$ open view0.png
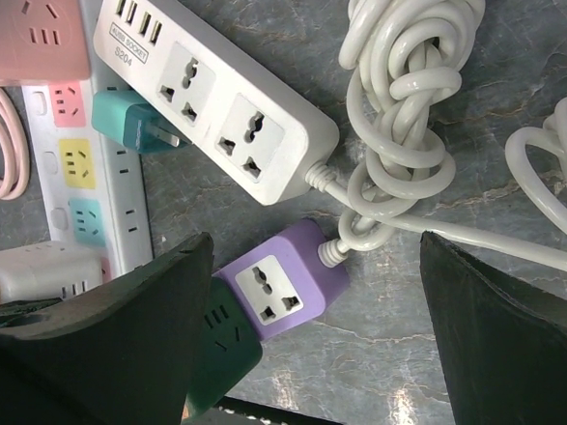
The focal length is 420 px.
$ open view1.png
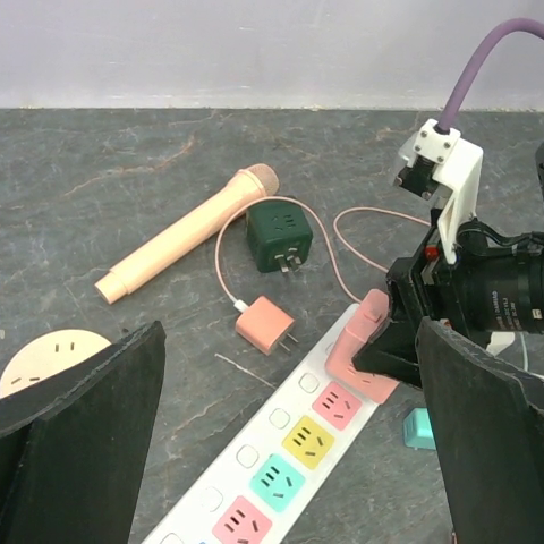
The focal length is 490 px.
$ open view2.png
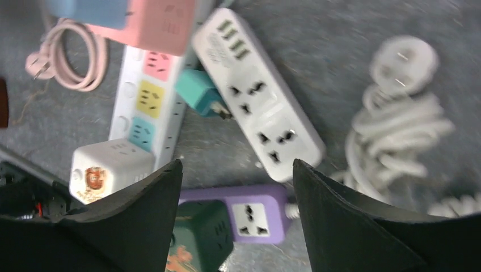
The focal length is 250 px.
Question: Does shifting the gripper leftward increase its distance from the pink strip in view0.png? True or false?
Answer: False

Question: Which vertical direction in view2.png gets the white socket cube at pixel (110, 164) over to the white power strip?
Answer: up

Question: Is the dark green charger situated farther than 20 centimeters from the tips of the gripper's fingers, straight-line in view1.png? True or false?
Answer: True

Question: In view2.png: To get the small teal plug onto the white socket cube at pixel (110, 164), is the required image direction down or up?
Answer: down

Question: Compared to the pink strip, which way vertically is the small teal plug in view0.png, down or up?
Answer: down

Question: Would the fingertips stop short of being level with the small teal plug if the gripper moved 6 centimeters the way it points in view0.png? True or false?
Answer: True

